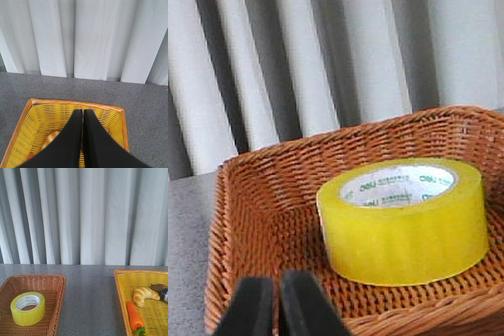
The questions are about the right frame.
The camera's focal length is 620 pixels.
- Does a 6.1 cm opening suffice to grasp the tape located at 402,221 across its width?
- no
